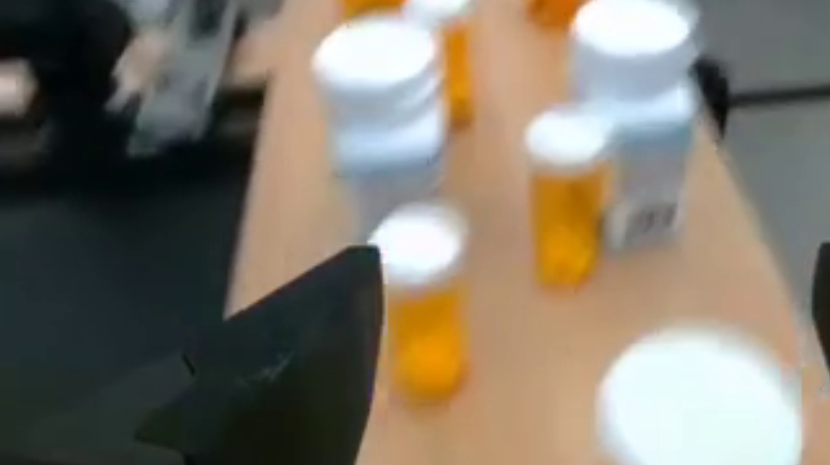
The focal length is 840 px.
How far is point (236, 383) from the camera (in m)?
0.067
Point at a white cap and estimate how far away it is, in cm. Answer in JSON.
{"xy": [699, 396], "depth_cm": 18.8}
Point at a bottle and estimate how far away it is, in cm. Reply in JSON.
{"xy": [376, 65], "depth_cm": 26.2}
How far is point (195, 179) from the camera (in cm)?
56.0
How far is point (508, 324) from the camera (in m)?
0.284
